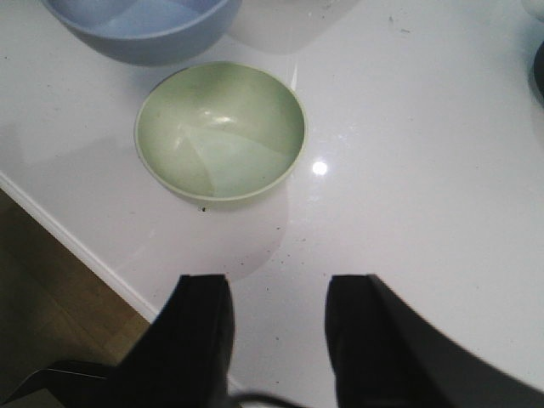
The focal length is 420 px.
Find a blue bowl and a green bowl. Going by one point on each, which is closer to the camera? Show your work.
Blue bowl: at (138, 23), depth ≈ 33.8 cm
Green bowl: at (219, 132), depth ≈ 37.6 cm
Depths: 33.8 < 37.6
Answer: blue bowl
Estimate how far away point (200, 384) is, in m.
0.073
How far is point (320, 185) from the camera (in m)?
0.372
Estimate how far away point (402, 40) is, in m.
0.466
